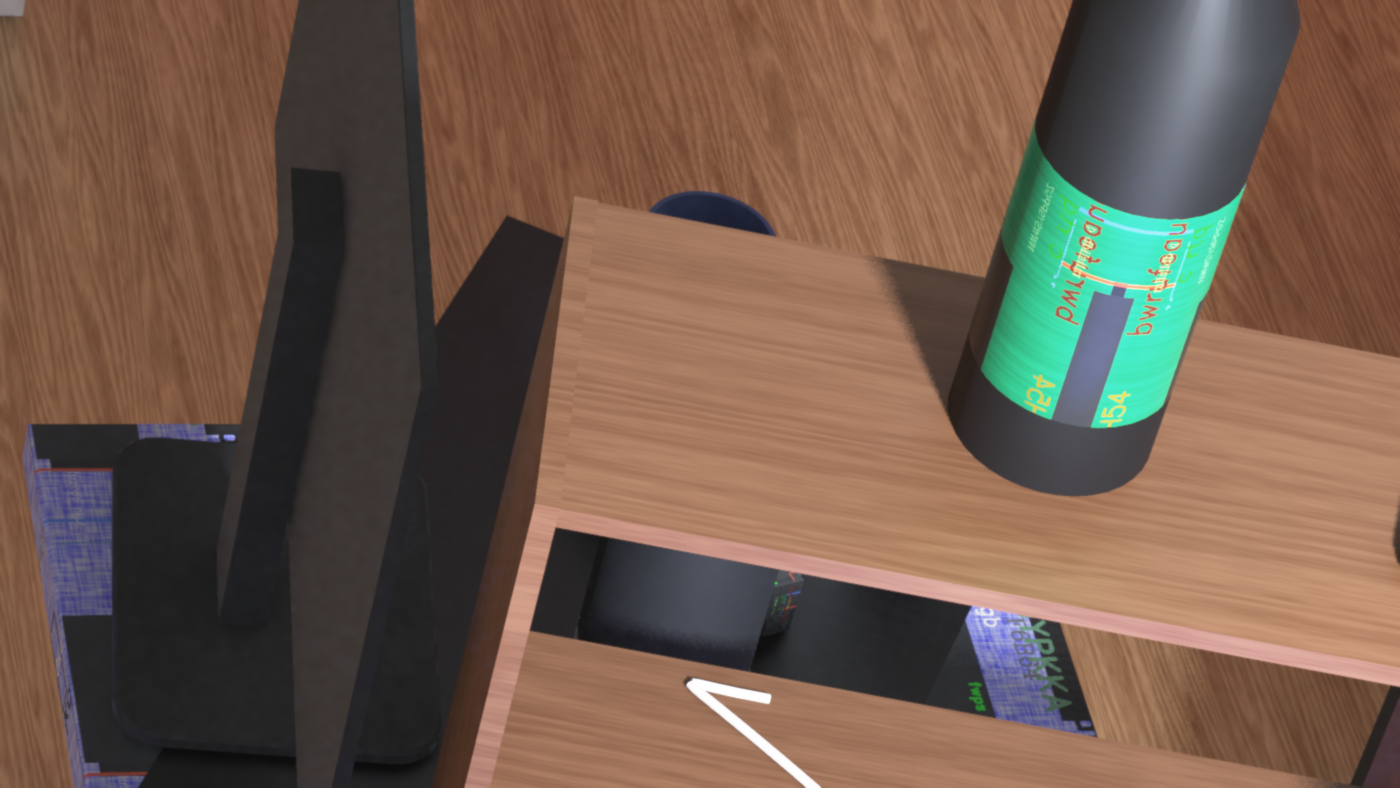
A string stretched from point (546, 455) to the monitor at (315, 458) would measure 1.7 feet.
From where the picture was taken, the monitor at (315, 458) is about 8.9 feet away.
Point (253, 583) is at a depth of 9.2 feet.
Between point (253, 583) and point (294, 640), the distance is 0.3 feet.
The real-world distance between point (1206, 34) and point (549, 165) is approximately 7.9 feet.
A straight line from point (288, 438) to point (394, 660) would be 0.5 feet long.
